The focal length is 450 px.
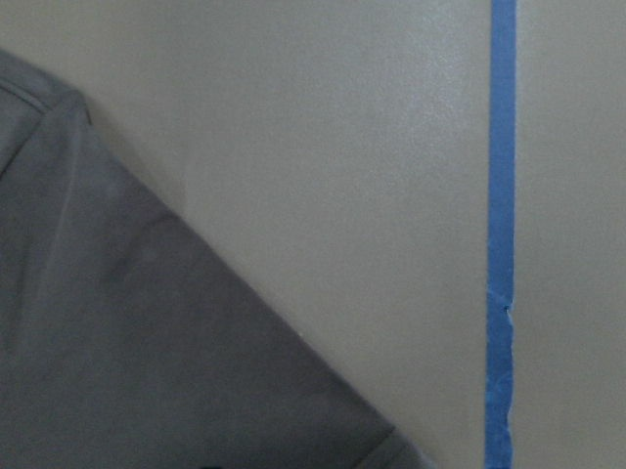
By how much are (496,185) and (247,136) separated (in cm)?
10.2

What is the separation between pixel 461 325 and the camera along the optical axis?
17.2cm

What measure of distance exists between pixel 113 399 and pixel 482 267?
0.15m

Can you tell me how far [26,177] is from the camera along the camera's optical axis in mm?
191

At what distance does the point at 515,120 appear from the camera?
182mm

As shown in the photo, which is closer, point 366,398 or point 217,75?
point 366,398

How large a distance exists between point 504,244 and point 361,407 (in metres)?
0.08

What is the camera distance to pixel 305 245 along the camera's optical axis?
0.18 m

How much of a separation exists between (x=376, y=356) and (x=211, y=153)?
0.10 m

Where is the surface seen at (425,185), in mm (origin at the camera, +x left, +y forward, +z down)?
(-45, 180, -19)

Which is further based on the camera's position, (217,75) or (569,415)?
(217,75)

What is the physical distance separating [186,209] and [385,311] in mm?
90

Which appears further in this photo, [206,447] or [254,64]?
[254,64]

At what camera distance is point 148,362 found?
0.582ft

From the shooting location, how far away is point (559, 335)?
170mm

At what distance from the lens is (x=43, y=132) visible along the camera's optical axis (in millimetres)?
193

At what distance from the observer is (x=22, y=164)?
0.629 feet

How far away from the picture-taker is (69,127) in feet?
0.63

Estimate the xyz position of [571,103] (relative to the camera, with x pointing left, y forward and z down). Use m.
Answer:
(-0.104, 0.182, -0.052)

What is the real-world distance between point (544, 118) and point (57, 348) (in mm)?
215

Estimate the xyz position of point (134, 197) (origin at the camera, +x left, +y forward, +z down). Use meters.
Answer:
(0.074, 0.187, -0.015)
